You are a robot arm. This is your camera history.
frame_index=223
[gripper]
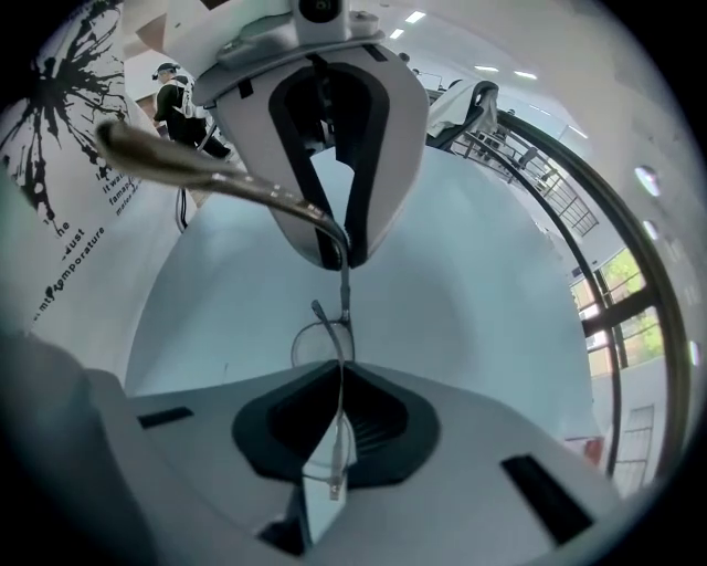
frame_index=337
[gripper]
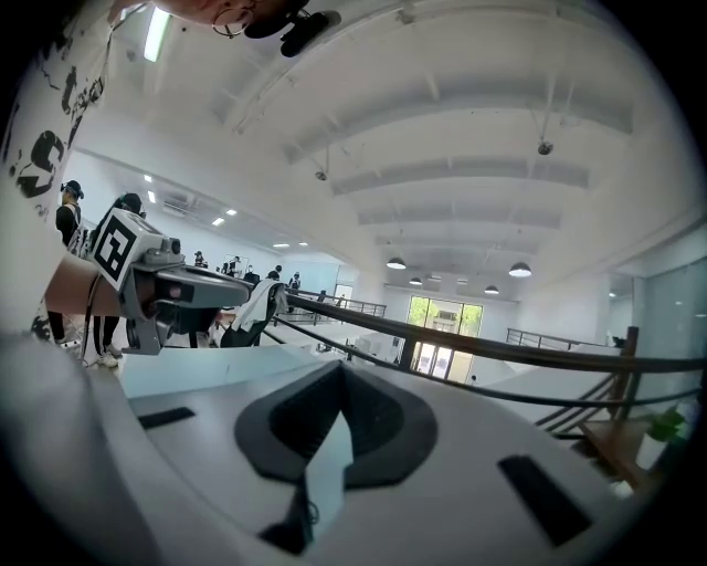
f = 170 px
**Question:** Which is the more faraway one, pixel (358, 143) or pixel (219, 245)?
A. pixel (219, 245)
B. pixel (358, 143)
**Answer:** A. pixel (219, 245)

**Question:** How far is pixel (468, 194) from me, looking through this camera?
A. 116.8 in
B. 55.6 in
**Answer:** A. 116.8 in

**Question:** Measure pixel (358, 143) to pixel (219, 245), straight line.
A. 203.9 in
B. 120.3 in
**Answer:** A. 203.9 in

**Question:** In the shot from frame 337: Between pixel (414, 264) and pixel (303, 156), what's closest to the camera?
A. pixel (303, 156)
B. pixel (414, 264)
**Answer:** A. pixel (303, 156)

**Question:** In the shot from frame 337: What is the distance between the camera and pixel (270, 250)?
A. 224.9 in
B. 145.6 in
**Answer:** A. 224.9 in

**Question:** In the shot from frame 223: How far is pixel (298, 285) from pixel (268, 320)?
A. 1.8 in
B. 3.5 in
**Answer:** A. 1.8 in

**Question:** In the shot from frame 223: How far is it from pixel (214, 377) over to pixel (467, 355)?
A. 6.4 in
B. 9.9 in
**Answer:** B. 9.9 in

